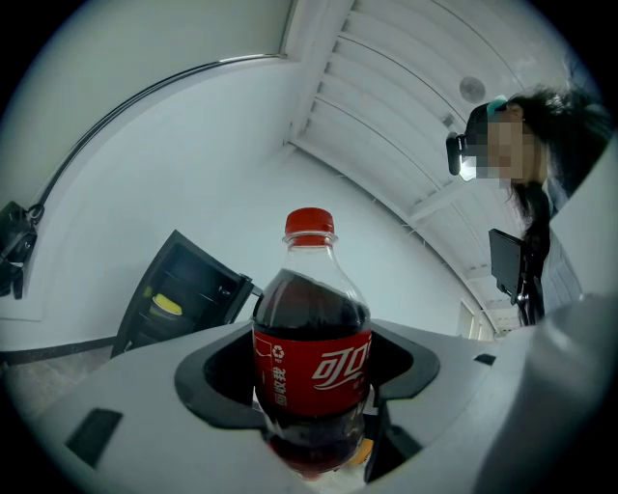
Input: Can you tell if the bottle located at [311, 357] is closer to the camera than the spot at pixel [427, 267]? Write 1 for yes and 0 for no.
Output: 1
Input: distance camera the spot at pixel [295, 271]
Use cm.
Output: 8.8 cm
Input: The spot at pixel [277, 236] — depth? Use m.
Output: 1.401 m
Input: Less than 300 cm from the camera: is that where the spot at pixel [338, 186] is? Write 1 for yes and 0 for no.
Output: 1
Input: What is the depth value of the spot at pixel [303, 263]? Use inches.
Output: 3.5 in
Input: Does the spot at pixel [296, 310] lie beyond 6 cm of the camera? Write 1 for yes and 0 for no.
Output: 1
